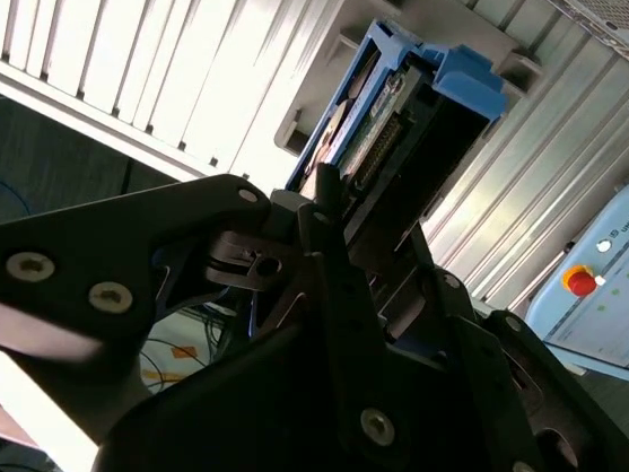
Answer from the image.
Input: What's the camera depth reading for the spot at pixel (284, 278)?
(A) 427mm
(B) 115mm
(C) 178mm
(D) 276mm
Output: B
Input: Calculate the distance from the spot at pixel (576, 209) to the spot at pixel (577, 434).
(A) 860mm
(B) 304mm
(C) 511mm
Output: C
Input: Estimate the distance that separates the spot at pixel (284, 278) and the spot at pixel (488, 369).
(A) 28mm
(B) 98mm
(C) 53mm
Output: C
